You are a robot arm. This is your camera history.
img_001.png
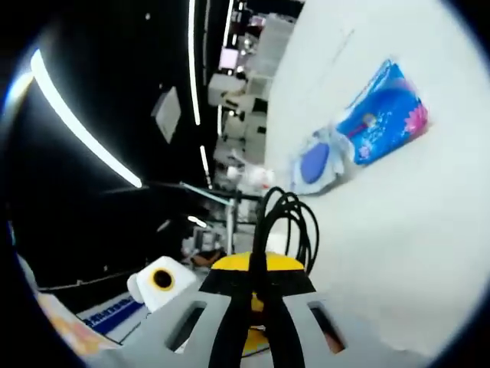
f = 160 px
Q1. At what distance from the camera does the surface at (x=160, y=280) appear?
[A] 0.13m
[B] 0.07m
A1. [A]

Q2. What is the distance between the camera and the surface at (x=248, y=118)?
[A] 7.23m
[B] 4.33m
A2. [B]

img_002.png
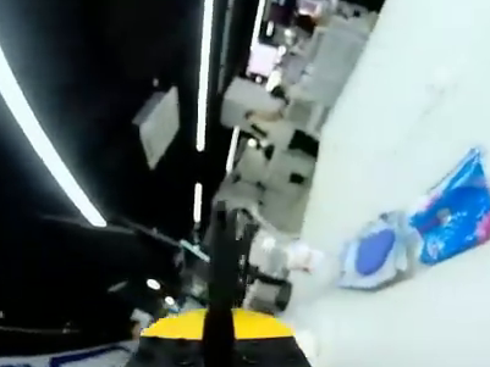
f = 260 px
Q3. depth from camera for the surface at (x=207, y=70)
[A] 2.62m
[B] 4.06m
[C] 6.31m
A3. [B]

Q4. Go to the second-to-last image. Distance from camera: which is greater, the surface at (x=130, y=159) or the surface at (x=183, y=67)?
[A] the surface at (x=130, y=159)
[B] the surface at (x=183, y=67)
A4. [B]

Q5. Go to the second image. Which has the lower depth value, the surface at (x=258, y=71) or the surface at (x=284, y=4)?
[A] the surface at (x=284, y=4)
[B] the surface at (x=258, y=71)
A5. [A]

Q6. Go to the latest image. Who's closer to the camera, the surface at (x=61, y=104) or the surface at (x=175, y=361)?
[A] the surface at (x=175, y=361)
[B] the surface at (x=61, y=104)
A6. [A]

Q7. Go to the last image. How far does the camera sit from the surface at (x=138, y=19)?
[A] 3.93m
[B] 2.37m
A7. [B]

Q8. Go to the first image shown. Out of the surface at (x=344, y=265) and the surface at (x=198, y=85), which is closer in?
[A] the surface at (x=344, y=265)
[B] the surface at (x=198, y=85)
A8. [A]

